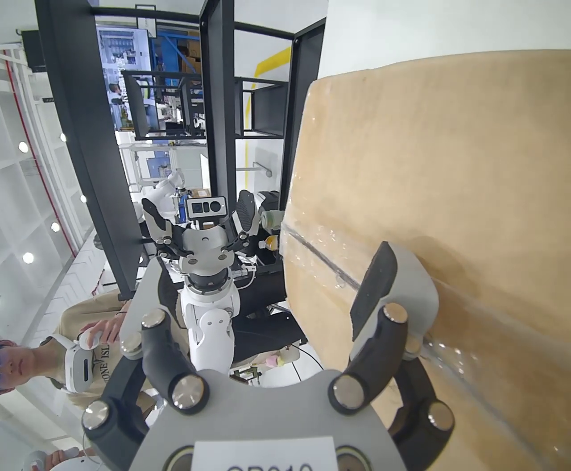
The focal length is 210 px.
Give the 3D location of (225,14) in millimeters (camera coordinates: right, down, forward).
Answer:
(-112, -456, 415)

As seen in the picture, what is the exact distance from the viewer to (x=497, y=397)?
7.6cm

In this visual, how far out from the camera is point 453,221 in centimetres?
8.6

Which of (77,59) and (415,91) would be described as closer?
(415,91)

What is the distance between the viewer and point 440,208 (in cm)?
9.0

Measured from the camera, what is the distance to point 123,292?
599 millimetres

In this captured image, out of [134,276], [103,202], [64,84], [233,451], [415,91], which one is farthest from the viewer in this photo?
[134,276]

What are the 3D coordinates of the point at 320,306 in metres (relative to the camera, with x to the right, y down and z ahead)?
(0.037, 0.066, 0.195)

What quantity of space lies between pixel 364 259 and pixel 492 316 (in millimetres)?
64

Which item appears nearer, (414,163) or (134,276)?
(414,163)

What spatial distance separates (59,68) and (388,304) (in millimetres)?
623

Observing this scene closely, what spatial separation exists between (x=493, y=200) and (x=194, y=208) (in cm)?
34.5

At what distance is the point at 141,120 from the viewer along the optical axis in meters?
1.13

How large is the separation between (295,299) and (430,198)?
185 millimetres

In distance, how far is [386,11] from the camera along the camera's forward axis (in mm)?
252

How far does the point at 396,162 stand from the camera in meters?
0.11

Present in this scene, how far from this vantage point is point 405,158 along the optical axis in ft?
0.33

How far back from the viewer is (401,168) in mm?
104

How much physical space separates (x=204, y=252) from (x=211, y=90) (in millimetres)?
609

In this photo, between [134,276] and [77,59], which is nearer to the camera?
[77,59]

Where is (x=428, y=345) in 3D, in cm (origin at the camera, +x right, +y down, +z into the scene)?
(7.2, 5.4, 10.2)

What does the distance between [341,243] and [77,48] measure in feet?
2.29

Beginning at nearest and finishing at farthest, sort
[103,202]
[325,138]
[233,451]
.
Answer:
[233,451]
[325,138]
[103,202]
